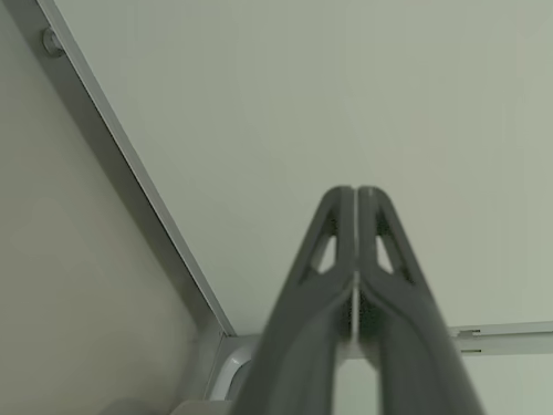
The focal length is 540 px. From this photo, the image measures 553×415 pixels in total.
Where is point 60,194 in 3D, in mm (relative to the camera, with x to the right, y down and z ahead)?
(-276, -19, 726)

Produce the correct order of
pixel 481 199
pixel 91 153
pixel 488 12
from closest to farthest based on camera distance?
pixel 488 12 → pixel 481 199 → pixel 91 153

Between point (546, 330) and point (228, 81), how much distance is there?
0.616 m

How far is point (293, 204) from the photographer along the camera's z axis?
748mm

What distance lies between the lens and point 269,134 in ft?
2.241

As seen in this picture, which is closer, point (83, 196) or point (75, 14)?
point (75, 14)

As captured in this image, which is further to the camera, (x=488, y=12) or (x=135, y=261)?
(x=135, y=261)

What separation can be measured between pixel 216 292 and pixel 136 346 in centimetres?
14.4

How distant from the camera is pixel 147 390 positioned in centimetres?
85.4

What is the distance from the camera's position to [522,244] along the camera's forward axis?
0.711 meters

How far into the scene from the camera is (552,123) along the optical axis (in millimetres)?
588

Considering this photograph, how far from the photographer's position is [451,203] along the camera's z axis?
692 mm

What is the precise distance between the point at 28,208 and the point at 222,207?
0.243 metres

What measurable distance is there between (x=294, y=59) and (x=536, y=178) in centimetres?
33.6

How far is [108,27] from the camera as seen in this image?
2.087 ft

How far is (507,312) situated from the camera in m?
0.802

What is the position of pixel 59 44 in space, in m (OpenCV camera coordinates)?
(-0.289, -0.219, 0.740)

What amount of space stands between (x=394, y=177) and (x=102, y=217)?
415 mm

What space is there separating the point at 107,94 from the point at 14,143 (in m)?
0.121

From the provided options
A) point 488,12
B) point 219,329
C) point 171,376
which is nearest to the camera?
point 488,12

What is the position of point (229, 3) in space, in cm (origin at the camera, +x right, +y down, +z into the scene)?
(-5.1, -22.4, 58.5)

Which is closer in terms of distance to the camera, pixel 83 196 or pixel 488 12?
pixel 488 12

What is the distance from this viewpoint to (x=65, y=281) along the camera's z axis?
72.1cm
